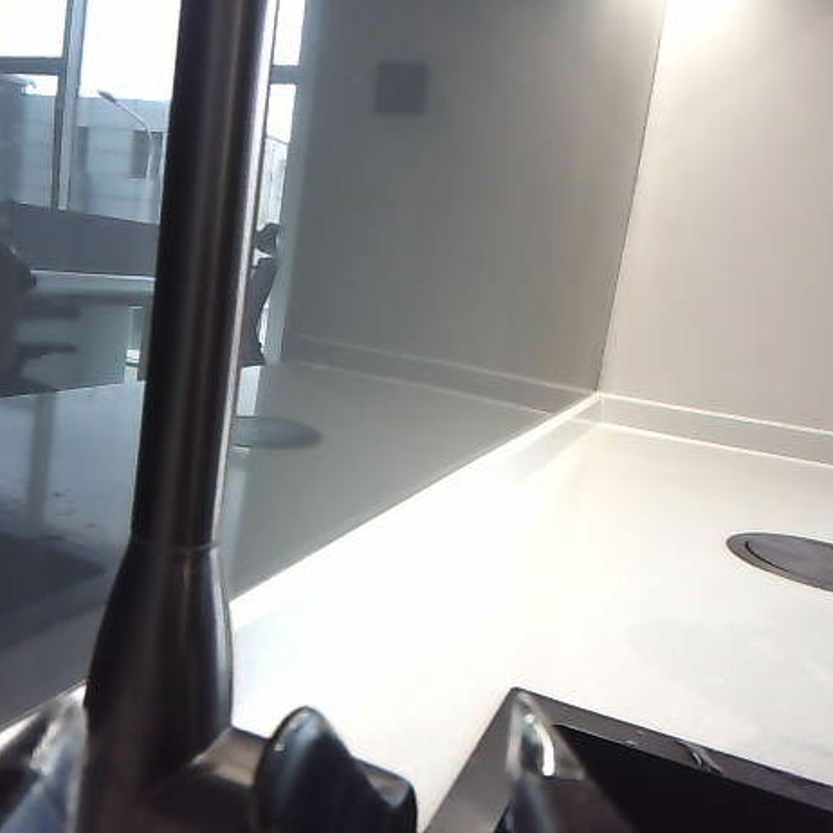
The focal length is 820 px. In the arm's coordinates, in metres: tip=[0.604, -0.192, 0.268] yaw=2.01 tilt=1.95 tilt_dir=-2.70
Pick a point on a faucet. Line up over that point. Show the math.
Faucet: at (188, 383)
Where the gripper would land: below the image
Offset right in the image ≈ -0.037 m
Offset up in the image ≈ 0.106 m
Image right, in the arm's axes = (cos(yaw), sin(yaw)) = (cos(2.01), sin(2.01)) = (-0.425, 0.905)
Image up, in the arm's axes = (-sin(yaw), cos(yaw)) = (-0.905, -0.425)
Move = offset right · image right + offset up · image up = -0.037 · (-0.425, 0.905) + 0.106 · (-0.905, -0.425) = (-0.080, -0.079) m
Goal = tip + move = (0.604, -0.192) + (-0.080, -0.079) = (0.524, -0.271) m
Length of the move = √((-0.080)² + (-0.079)²) = 0.112 m
Lined up before the move (within 0.02 m)? 0.112 ≥ 0.02, so no
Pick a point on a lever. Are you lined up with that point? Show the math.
Lever: at (325, 788)
Where the gripper would land: below the image
Offset right in the image ≈ 0.002 m
Offset up in the image ≈ 0.048 m
Image right, in the arm's axes = (cos(yaw), sin(yaw)) = (cos(2.01), sin(2.01)) = (-0.425, 0.905)
Image up, in the arm's axes = (-sin(yaw), cos(yaw)) = (-0.905, -0.425)
Move = offset right · image right + offset up · image up = 0.002 · (-0.425, 0.905) + 0.048 · (-0.905, -0.425) = (-0.044, -0.019) m
Goal = tip + move = (0.604, -0.192) + (-0.044, -0.019) = (0.560, -0.211) m
Length of the move = √((-0.044)² + (-0.019)²) = 0.048 m
Lined up (within 0.02 m)? 0.048 ≥ 0.02, so no
